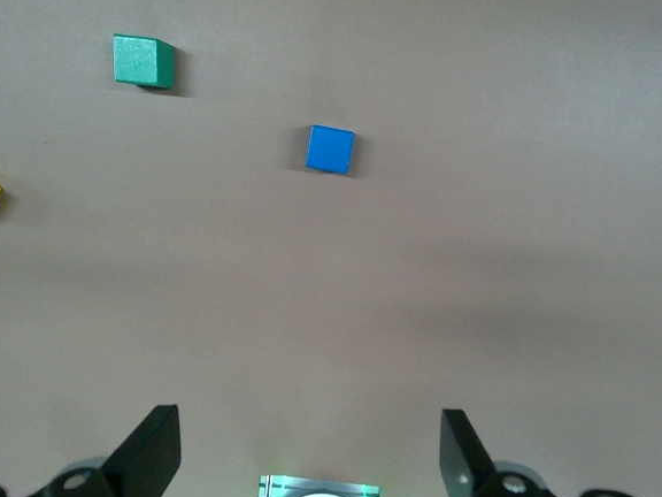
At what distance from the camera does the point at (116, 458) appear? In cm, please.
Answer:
Depth: 11.7 cm.
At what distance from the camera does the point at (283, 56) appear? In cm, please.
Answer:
Its depth is about 54.6 cm.
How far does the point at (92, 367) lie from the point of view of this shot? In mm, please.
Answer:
Depth: 667 mm.
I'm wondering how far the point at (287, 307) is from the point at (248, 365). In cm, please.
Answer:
Best guess: 11.1 cm.
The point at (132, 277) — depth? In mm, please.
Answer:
Maybe 627 mm.
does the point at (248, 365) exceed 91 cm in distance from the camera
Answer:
no
